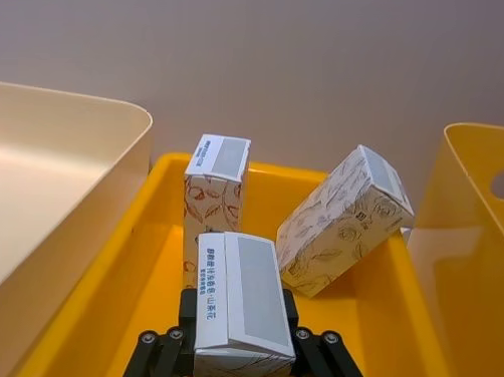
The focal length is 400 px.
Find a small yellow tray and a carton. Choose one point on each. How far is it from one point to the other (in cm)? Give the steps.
Small yellow tray: at (127, 295), depth ≈ 25.0 cm
Carton: at (358, 207), depth ≈ 24.2 cm
Offset across the image ≈ 15.5 cm
Depth offset = 25.0 - 24.2 = 0.8 cm
Straight-line distance = sqrt(offset across the image^2 + depth offset^2) = sqrt(15.5^2 + 0.8^2) = 15.5 cm
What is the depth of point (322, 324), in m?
0.28
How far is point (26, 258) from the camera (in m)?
0.20
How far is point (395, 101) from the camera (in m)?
0.33
